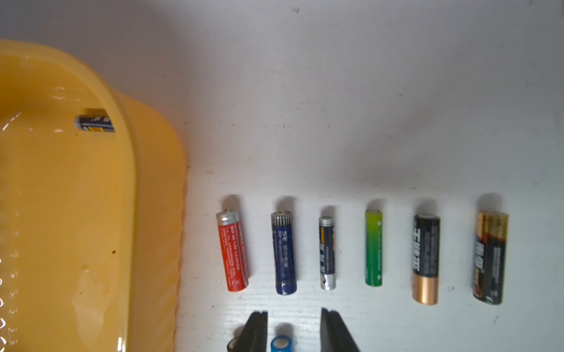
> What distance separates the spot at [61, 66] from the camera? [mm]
107 millimetres
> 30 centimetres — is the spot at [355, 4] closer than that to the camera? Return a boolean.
True
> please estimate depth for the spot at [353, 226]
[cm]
15.6 centimetres
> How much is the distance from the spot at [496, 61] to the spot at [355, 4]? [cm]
8.8 centimetres
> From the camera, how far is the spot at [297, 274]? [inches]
6.4 inches
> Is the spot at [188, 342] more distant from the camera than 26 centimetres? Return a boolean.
False
